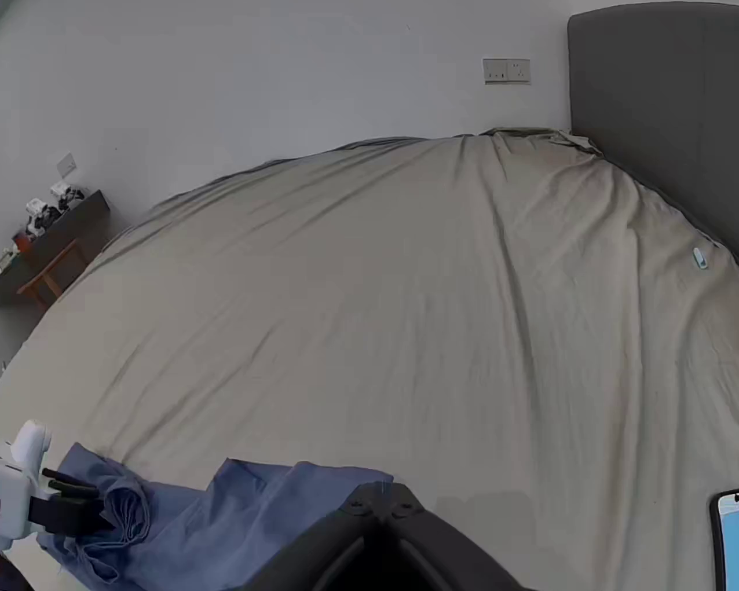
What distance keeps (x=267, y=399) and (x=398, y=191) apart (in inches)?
22.74

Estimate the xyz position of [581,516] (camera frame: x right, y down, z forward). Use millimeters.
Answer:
(167, 165, 180)

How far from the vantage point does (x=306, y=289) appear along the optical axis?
1.635 feet

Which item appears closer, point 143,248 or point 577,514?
point 577,514

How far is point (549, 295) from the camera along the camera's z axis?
15.15 inches

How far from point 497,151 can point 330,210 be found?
1.902 ft

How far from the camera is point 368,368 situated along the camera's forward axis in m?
0.35

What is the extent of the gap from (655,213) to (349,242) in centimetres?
64.3

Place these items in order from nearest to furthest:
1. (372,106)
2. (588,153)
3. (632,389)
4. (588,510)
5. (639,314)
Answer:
(588,510) < (632,389) < (639,314) < (588,153) < (372,106)

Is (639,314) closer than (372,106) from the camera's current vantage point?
Yes

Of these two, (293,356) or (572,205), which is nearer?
(293,356)

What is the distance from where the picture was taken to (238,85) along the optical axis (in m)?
1.12

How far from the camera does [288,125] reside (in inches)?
48.52

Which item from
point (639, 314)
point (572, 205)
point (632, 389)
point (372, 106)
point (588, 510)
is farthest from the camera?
point (372, 106)

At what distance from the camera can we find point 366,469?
0.831 ft

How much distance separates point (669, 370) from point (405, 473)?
0.30 meters

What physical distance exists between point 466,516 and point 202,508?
0.23 meters

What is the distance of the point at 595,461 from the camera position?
21.2 centimetres

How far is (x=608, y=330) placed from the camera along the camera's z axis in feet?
1.04

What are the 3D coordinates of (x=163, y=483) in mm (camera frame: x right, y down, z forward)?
(-230, 193, 273)

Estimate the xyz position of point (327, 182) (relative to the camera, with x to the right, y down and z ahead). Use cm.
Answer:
(-12.1, -33.1, 92.5)

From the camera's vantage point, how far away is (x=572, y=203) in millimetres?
581

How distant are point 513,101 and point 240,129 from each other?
3.572 feet
